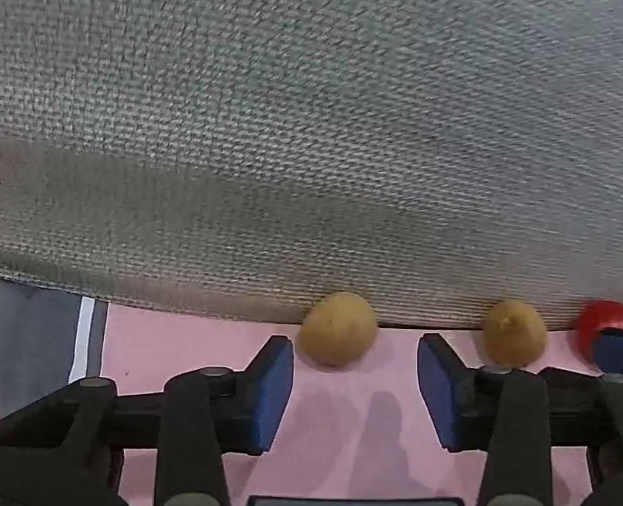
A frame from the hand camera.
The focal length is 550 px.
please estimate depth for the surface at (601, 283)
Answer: Roughly 21.4 cm from the viewpoint.
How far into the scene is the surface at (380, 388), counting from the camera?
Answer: Its depth is about 19.6 cm.
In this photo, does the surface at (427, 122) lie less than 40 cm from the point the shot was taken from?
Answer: yes
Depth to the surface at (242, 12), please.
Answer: About 12.8 cm from the camera.
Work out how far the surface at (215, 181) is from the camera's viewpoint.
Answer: Estimated at 16.0 cm.
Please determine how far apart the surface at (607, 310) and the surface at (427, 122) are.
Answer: Estimated: 13.3 cm.
